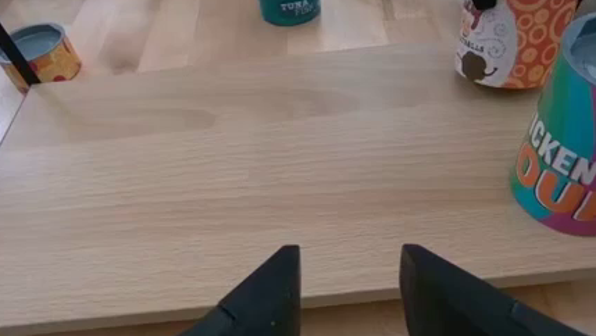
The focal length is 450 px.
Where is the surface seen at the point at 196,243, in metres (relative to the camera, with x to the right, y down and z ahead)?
(-0.053, 0.040, 0.239)

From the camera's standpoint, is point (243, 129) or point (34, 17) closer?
point (243, 129)

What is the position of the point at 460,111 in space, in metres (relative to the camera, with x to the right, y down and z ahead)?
(0.105, -0.036, 0.289)

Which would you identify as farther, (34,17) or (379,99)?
(34,17)

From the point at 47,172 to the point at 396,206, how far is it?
0.215 metres

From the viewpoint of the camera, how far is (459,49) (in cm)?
30.1

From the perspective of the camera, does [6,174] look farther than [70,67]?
No

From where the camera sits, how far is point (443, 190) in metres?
0.248

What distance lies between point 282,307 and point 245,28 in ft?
1.419

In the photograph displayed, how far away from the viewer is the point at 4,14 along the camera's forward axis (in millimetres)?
544

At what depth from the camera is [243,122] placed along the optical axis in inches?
11.85

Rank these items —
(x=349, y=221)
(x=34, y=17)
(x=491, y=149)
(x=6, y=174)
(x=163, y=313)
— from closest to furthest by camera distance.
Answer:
(x=163, y=313), (x=349, y=221), (x=491, y=149), (x=6, y=174), (x=34, y=17)

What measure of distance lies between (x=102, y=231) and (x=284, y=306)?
20.8 cm

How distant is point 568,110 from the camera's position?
18.4cm

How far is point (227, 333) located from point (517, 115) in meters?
0.271

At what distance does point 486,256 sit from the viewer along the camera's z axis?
0.218 meters

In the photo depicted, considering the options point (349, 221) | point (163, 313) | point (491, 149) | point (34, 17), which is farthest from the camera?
point (34, 17)

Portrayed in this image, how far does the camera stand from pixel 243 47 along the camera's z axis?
1.454 ft

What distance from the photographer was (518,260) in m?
0.215

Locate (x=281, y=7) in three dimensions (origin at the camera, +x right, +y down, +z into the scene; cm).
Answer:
(-1.6, -15.5, 44.8)

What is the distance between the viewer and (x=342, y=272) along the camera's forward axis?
0.719ft

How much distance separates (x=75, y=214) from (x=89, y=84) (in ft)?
0.423

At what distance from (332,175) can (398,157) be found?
0.134ft
